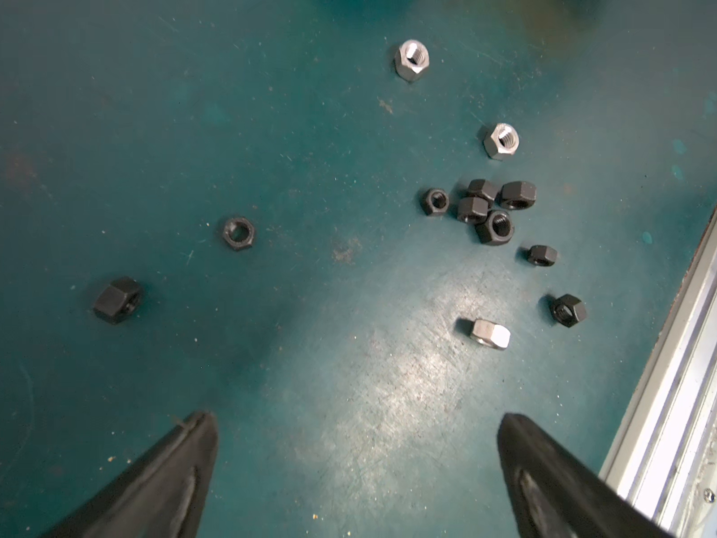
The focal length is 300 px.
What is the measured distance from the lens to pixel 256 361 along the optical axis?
18.3 centimetres

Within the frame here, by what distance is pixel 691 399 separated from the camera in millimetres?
271

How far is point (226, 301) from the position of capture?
182 millimetres

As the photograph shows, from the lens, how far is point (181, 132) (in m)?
0.185

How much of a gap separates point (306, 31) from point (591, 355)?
0.324m

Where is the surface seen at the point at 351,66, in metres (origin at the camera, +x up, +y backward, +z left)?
(0.141, -0.221, 0.005)

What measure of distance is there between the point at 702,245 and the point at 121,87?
1.664ft

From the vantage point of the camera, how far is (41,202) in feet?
0.535

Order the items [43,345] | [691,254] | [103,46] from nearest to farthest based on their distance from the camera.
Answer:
[43,345] < [103,46] < [691,254]

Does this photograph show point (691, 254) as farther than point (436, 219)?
Yes

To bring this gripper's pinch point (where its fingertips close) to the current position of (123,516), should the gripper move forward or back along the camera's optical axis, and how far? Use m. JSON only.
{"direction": "back", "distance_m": 0.035}

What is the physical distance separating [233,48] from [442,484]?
0.307 m

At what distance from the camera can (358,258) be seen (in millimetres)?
206

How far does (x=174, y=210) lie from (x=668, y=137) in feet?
1.493

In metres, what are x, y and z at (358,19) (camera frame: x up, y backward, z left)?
(0.180, -0.227, 0.000)

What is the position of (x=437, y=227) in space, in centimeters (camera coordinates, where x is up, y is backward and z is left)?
(3.0, -22.5, -5.9)

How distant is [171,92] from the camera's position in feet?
0.609

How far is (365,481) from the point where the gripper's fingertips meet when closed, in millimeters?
122

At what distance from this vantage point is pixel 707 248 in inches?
11.76

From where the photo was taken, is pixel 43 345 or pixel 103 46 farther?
pixel 103 46

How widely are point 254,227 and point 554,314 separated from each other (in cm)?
23.5

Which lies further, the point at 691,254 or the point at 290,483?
the point at 691,254

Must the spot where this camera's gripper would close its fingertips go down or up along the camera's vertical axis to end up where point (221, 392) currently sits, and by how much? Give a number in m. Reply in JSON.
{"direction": "down", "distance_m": 0.019}

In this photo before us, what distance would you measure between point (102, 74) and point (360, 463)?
271 mm

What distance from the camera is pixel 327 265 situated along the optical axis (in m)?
0.200

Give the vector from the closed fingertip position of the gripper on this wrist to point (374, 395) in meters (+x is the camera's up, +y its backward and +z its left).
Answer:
(-0.029, -0.102, -0.011)

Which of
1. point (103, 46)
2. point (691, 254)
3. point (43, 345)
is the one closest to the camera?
point (43, 345)
